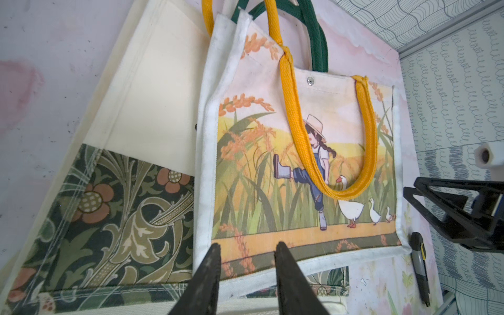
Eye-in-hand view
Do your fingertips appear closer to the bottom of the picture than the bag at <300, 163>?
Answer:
yes
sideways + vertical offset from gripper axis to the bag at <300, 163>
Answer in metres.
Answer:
right: 0.063, down: 0.021
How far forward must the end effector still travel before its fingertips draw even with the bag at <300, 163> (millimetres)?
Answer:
127
